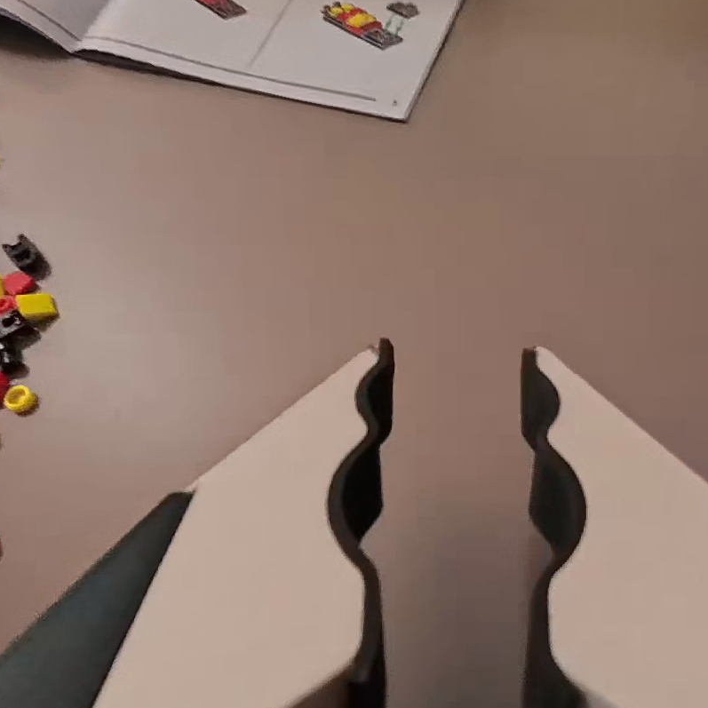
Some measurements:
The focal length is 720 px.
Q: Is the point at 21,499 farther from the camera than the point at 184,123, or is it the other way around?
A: Farther: the point at 184,123
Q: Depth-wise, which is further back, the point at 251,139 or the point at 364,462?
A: The point at 251,139 lies farther out.
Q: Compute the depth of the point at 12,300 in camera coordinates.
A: 24.3 centimetres, roughly.
